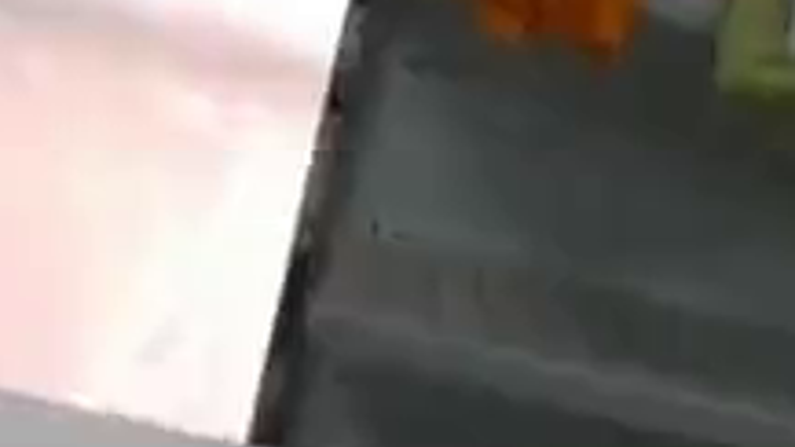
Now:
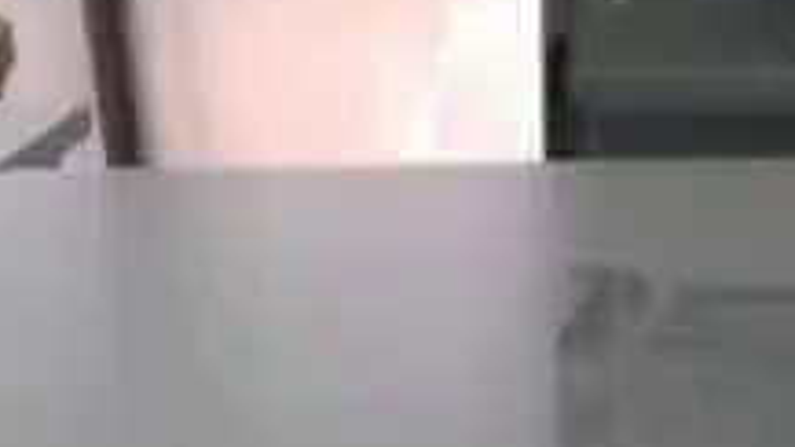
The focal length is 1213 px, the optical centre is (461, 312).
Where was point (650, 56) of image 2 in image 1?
[399, 307]
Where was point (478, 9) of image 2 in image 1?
[236, 200]
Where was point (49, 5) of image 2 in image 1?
out of view
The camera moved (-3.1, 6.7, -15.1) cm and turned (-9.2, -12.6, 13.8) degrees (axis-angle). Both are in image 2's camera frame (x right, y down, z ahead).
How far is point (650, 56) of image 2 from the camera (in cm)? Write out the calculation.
Match in image 1: (399, 307)
Lens distortion: small
Without the rotation = (399, 307) rotated by (9.2, 12.6, -13.8) degrees = (643, 93)
Parallax in y = 93 - 56 = 37 px
Pixels from centre = 93 - 312 = -219 px
Depth = (focal length * move down - pixels from centre * move ahead) / parallax = (1213 * 6.7 - (-219) * (-15.1)) / 37 = (8127.1 - 3306.9) / 37 = 4820.2 / 37 = 130.3 cm
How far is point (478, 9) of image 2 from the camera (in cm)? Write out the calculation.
Match in image 1: (236, 200)
Lens distortion: small
Without the rotation = (236, 200) rotated by (9.2, 12.6, -13.8) degrees = (457, 30)
Parallax in x = 457 - 478 = -21 px
Pixels from centre = 457 - 461 = -4 px
Depth = (focal length * move right - pixels from centre * move ahead) / parallax = (1213 * (-3.1) - (-4) * (-15.1)) / (-21) = (-3760.3 - 60.4) / (-21) = -3820.7 / (-21) = 181.9 cm
